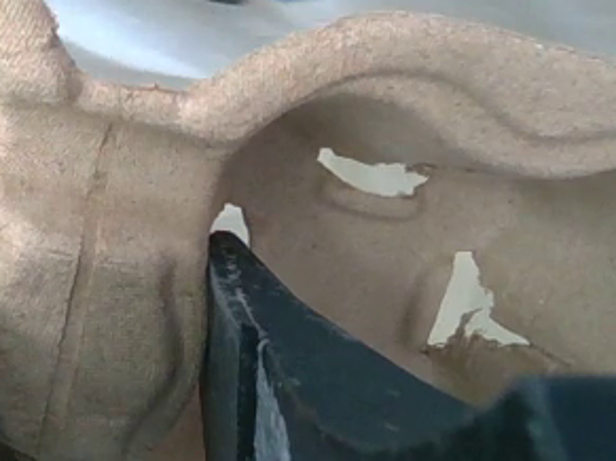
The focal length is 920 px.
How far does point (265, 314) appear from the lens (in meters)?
0.105

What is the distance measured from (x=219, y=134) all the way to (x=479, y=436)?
0.250 ft

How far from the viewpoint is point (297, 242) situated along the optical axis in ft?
0.528

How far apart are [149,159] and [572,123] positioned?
0.183 ft

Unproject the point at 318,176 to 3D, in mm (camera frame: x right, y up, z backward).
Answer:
(1, 9, -154)

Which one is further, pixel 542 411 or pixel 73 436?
pixel 73 436

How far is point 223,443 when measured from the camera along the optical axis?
10.7cm

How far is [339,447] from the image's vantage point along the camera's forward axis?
0.058 m

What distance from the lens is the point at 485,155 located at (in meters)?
0.130

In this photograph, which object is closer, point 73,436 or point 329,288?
point 73,436

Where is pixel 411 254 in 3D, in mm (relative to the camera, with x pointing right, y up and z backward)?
(17, -4, -165)

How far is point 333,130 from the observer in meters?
0.136

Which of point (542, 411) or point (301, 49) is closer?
point (542, 411)

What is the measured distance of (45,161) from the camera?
0.372ft

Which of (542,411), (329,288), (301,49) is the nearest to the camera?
(542,411)

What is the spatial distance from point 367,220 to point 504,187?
0.90 inches

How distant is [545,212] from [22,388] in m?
0.089

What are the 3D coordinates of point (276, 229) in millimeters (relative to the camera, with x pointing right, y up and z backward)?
(-6, 0, -158)

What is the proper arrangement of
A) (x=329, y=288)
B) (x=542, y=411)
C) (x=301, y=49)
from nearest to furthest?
1. (x=542, y=411)
2. (x=301, y=49)
3. (x=329, y=288)

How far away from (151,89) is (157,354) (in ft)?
0.116

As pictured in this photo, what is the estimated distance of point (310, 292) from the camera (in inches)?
6.49

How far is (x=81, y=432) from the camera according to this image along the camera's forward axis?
12.4 centimetres
